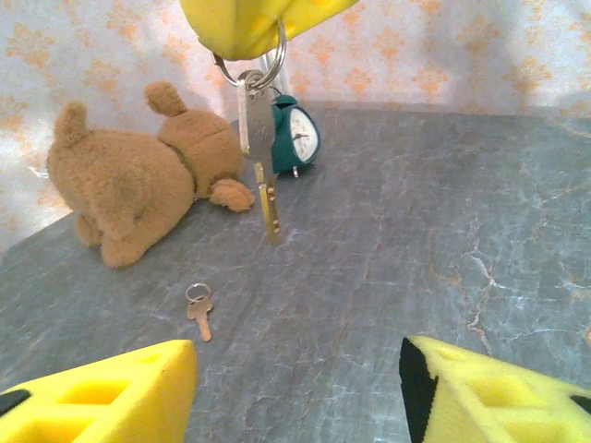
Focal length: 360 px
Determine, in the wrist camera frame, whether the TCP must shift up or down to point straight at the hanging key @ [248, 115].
up
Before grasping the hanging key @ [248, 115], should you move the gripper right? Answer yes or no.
no
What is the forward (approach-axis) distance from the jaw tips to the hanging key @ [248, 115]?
3.4 cm
